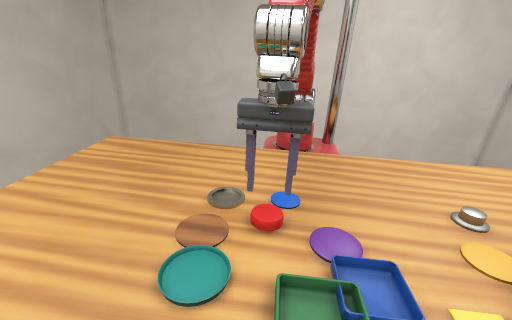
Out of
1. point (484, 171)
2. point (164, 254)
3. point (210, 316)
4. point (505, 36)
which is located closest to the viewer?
point (210, 316)

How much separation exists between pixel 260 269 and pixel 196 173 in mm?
368

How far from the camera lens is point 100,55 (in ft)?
8.130

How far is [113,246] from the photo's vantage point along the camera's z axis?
427 millimetres

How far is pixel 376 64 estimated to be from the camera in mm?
2409

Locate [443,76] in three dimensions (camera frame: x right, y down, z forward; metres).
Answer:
(1.812, -0.807, 2.390)

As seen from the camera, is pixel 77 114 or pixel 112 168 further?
pixel 77 114

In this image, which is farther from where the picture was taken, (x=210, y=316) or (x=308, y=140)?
(x=308, y=140)

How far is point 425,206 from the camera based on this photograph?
0.593m

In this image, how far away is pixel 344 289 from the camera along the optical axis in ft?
1.152

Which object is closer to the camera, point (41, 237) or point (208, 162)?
point (41, 237)

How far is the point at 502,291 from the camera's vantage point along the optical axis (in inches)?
15.01

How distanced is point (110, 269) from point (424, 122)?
9.868 ft

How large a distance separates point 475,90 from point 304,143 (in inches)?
97.70

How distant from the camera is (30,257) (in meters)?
0.397

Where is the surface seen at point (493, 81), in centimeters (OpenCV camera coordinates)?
(226.9, -75.0, 236.2)

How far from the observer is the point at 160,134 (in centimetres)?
294.3

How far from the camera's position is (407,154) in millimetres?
2728

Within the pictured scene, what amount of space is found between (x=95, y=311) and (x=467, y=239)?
2.134ft

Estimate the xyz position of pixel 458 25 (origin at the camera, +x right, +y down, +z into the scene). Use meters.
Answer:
(1.815, -1.206, 2.217)

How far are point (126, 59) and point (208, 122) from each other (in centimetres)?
107.4

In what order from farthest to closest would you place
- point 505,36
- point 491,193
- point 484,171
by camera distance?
point 505,36
point 484,171
point 491,193

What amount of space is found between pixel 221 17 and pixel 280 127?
2397 millimetres
